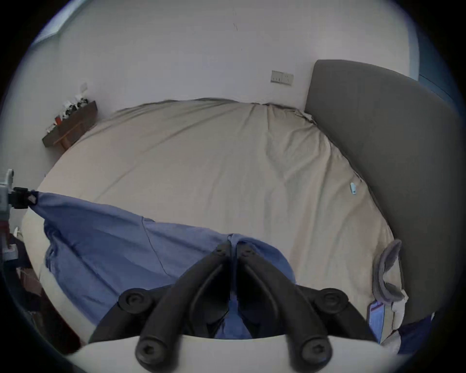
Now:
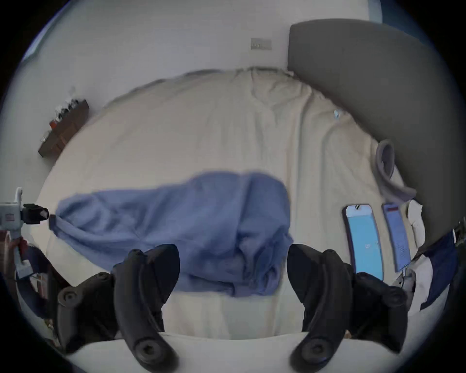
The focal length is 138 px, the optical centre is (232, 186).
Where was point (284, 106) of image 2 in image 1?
[301, 180]
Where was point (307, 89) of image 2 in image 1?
[325, 146]
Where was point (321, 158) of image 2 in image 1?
[326, 269]
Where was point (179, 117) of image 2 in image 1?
[179, 180]
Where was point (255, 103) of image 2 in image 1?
[268, 172]
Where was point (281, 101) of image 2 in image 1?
[298, 169]
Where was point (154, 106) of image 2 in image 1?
[156, 144]
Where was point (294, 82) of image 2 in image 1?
[312, 132]
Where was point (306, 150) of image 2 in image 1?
[314, 260]
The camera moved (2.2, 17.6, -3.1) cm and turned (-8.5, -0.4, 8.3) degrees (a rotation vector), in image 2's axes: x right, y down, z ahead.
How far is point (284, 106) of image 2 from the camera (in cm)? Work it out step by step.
Match in image 1: (301, 180)
Lens distortion: too large to triangulate
Depth: about 41.5 cm
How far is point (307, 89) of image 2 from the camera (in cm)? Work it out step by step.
Match in image 1: (325, 146)
Lens distortion: too large to triangulate
Depth: about 57.2 cm
